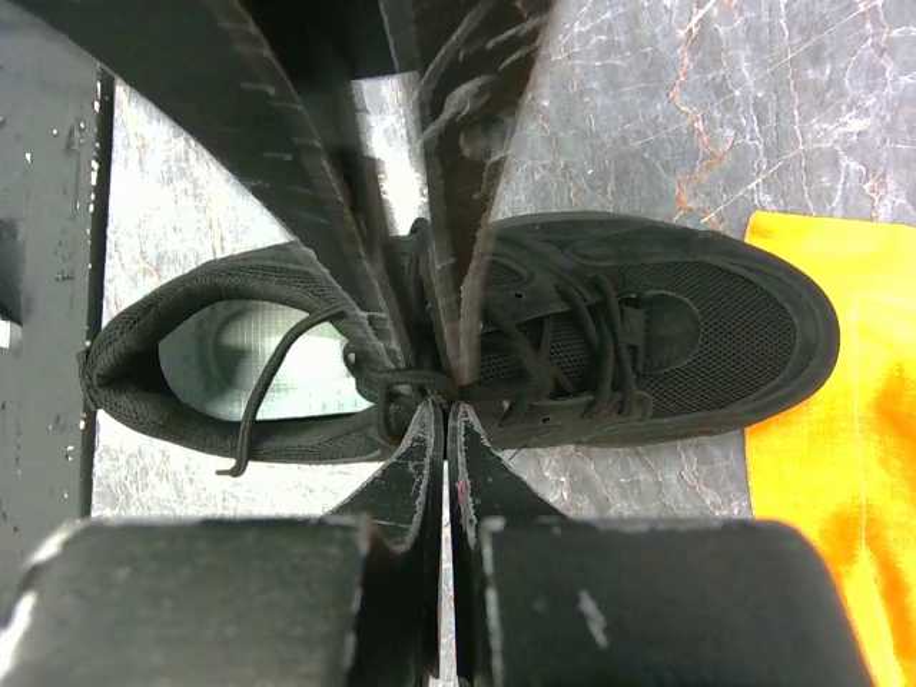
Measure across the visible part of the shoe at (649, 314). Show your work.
Actual size: about 8.7 cm
Endpoints: (649, 221), (649, 442)
Size in the image = 442 - 221 = 221 px
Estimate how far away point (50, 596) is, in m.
0.032
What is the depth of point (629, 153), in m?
0.265
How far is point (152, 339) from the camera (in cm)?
17.9
